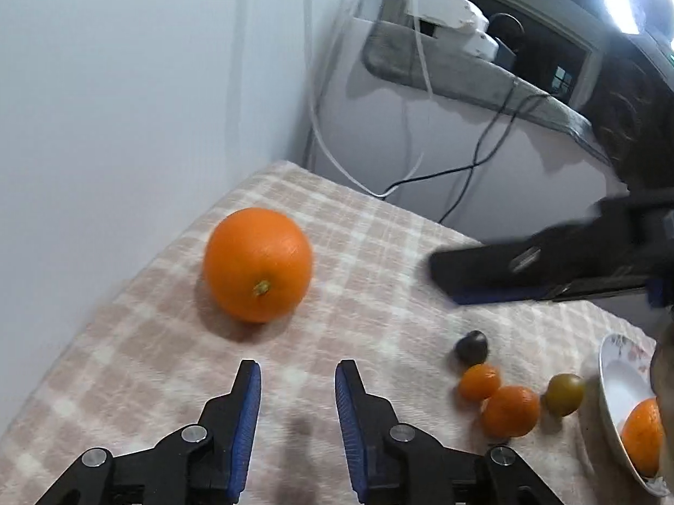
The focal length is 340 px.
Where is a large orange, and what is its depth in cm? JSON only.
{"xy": [256, 264], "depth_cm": 17.5}
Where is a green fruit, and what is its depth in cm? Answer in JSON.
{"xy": [565, 394], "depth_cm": 17.6}
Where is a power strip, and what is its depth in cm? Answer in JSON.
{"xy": [446, 20], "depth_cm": 31.7}
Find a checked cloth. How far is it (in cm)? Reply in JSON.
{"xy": [173, 369], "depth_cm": 17.3}
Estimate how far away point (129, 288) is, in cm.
20.7
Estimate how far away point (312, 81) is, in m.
0.40
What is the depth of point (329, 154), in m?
0.51
